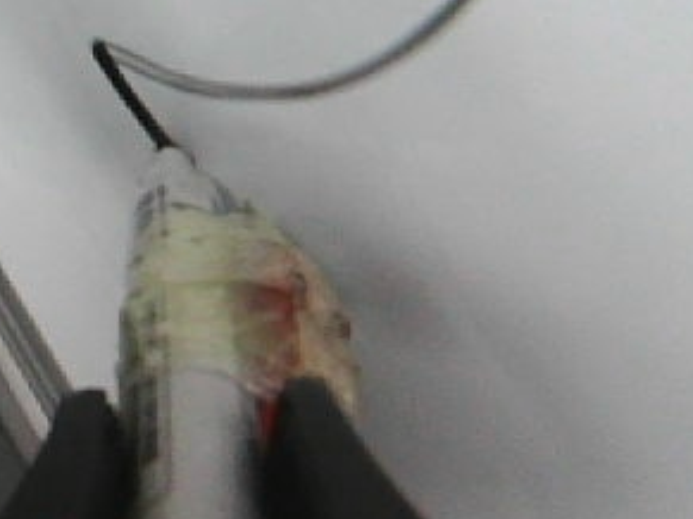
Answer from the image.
Prompt: Tell me the distance from the viewpoint to the spot at (537,186). I need it in m. Round it.
Response: 0.17 meters or so.

Prompt: The spot at (253,274) is how far from the camera (m)? Round it.
Response: Roughly 0.14 meters from the viewpoint.

Prompt: Find the real distance, not the image one, between the spot at (113,94) and the spot at (346,467). I need it in m. Round it.
Response: It's about 0.12 meters.

Prompt: How far back from the lens is the spot at (346,467) (m)? Round it.
Response: Maybe 0.10 meters.

Prompt: Please determine whether the spot at (151,10) is closer to the camera than the spot at (582,141). (Y/N)
Response: N.

Prompt: depth of the spot at (113,94)
I need it in m. Round it.
Response: It's about 0.20 meters away.

Prompt: Give me the depth of the spot at (365,170). I need it in m. Round it.
Response: That's 0.18 meters.

